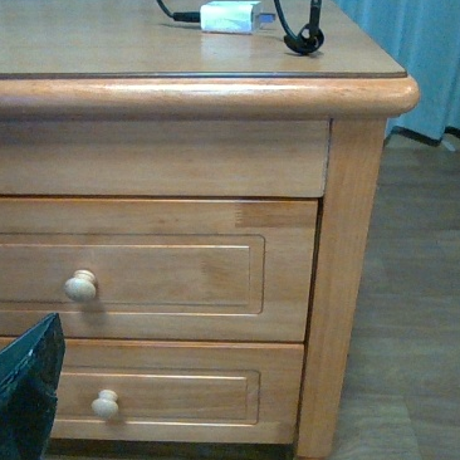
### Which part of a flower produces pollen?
The anther, part of the stamen

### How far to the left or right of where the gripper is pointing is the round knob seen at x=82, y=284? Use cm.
left by 12.0

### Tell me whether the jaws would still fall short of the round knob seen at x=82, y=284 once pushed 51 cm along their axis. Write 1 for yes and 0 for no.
0

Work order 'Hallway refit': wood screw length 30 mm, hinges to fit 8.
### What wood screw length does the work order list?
The work order lists a wood screw length of 30 mm.

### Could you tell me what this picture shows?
It shows a light wooden cabinet with round-knobbed drawers, a small white block and black cables on top, a wood-look floor, a blue curtain behind, and a dark object at the lower left.

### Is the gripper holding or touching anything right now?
No, the gripper doesn't appear to be holding or touching anything.

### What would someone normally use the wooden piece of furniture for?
It is normally used to store things in its drawers and to set items on its top.

